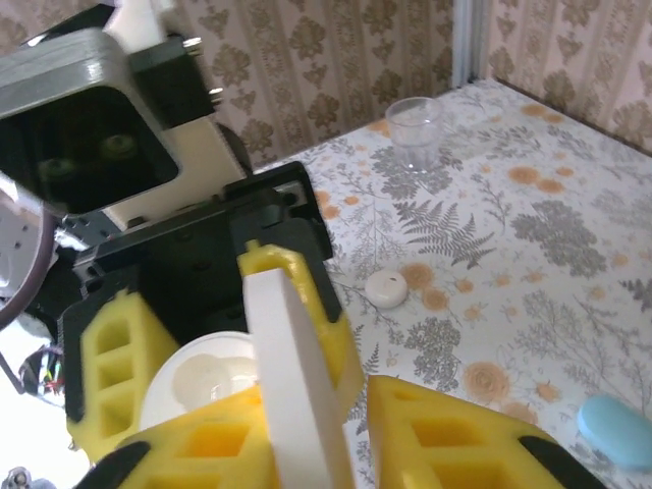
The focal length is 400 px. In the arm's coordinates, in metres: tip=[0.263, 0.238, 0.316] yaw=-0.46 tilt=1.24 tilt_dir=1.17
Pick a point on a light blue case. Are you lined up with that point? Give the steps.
Light blue case: pixel (616, 429)
Going straight down, the gripper lands at: (334, 395)
Gap right in the picture ≈ 0.185 m
Gap up in the picture ≈ 0.076 m, after correcting for the viewing angle (in raw pixels, the point is below the landing spot)
Picture right, in the arm's axes = (cos(yaw), sin(yaw)) = (cos(-0.46), sin(-0.46)) = (0.896, -0.444)
Picture up, in the arm's axes = (-sin(yaw), cos(yaw)) = (0.444, 0.896)
Move = gap right · picture right + gap up · picture up = 0.185 · (0.896, -0.444) + 0.076 · (0.444, 0.896) = (0.200, -0.014) m
Goal = tip + move = (0.263, 0.238) + (0.200, -0.014) = (0.463, 0.224) m
Length of the move = √(0.200² + (-0.014)²) = 0.200 m
Lined up (within 0.02 m)? 0.200 ≥ 0.02, so no
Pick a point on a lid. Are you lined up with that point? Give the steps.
Lid: pixel (386, 289)
Going straight down, the gripper lands at: (334, 395)
Gap right in the picture ≈ 0.021 m
Gap up in the picture ≈ 0.248 m
Picture right, in the arm's axes = (cos(yaw), sin(yaw)) = (cos(-0.46), sin(-0.46)) = (0.896, -0.444)
Picture up, in the arm's axes = (-sin(yaw), cos(yaw)) = (0.444, 0.896)
Move = gap right · picture right + gap up · picture up = 0.021 · (0.896, -0.444) + 0.248 · (0.444, 0.896) = (0.129, 0.213) m
Goal = tip + move = (0.263, 0.238) + (0.129, 0.213) = (0.392, 0.451) m
Length of the move = √(0.129² + 0.213²) = 0.249 m
Lined up (within 0.02 m)? 0.249 ≥ 0.02, so no
